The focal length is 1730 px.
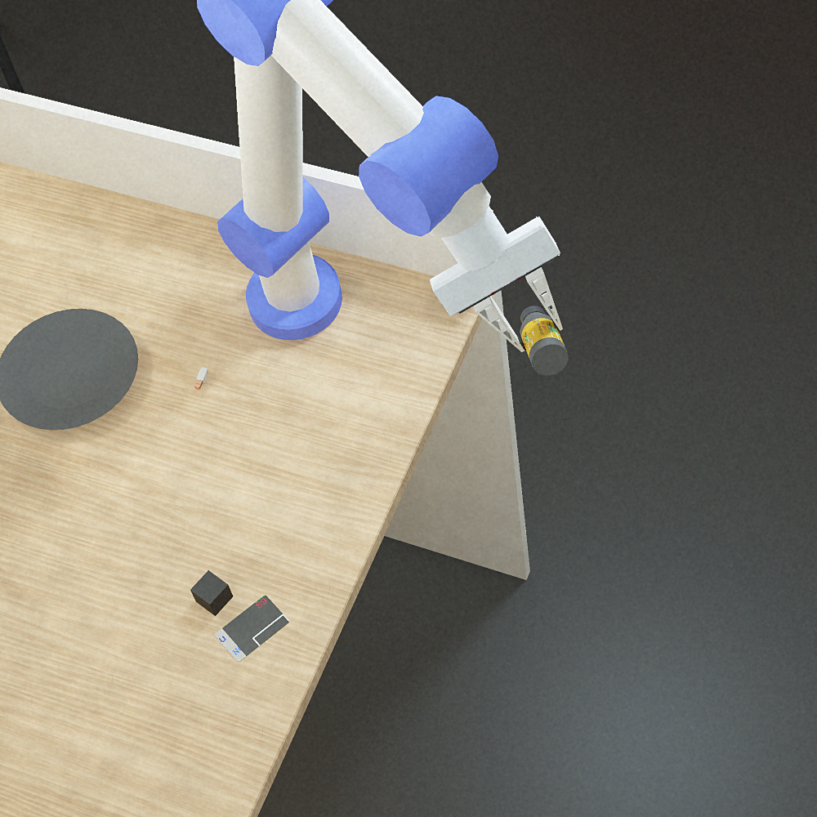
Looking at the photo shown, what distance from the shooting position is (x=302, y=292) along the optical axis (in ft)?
8.104

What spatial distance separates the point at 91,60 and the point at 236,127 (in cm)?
44.3

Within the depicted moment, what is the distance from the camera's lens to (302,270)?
2.436 metres

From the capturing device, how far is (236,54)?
1954 mm

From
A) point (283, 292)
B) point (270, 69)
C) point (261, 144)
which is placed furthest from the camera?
point (283, 292)

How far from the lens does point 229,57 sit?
413.1 centimetres

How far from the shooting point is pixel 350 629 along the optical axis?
3.298 m

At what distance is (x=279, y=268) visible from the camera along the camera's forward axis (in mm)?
2371

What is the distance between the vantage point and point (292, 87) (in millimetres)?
2048

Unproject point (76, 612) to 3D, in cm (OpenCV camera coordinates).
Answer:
(-44.4, 27.3, 231.4)

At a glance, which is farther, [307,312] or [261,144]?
[307,312]

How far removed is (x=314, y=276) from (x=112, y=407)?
34.3cm

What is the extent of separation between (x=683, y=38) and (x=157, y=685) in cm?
235.0

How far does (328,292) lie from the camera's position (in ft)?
8.233

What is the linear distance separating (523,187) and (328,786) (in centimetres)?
141.9

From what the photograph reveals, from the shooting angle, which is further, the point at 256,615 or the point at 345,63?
the point at 256,615

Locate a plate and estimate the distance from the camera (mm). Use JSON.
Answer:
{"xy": [67, 368], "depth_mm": 2524}

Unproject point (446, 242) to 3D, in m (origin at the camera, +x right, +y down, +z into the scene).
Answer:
(0.043, -0.187, 1.948)

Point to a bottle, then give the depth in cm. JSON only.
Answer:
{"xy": [542, 341], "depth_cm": 201.7}
